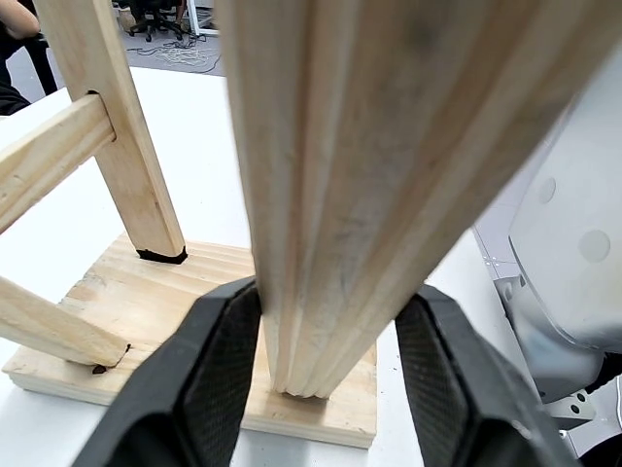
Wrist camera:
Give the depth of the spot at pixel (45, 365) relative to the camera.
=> 7.2 inches
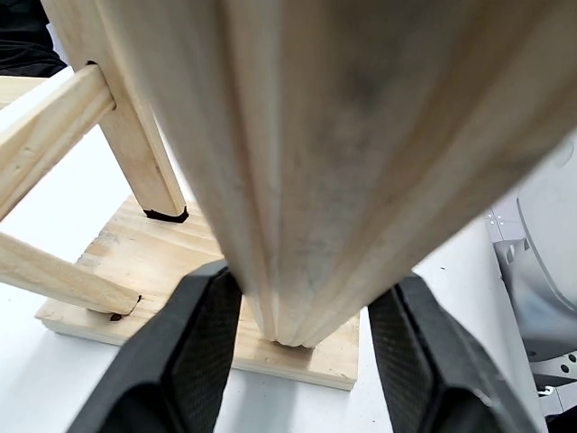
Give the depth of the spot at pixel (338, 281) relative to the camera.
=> 2.7 inches
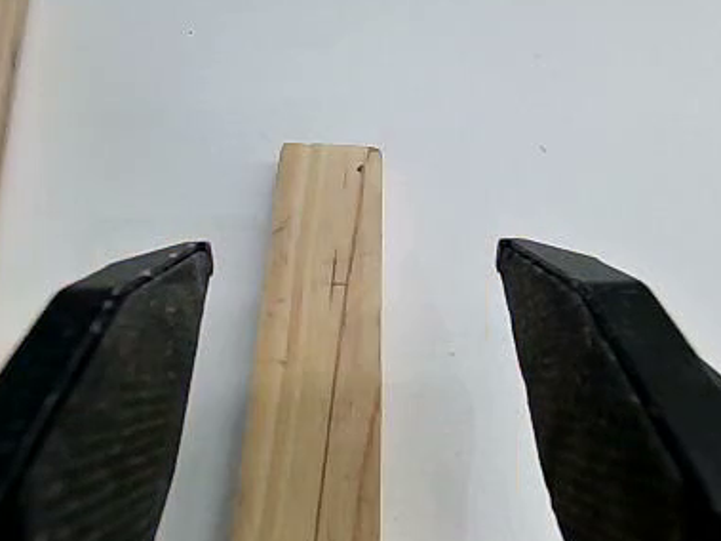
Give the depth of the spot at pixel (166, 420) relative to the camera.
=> 3.3 inches
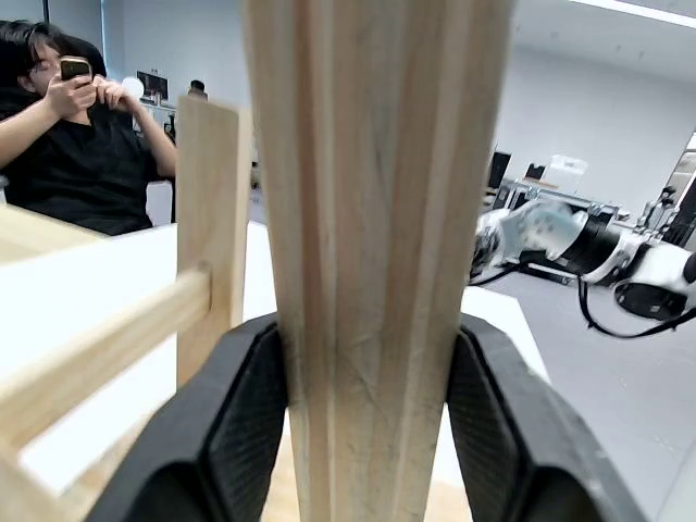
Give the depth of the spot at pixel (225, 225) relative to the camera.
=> 7.4 inches
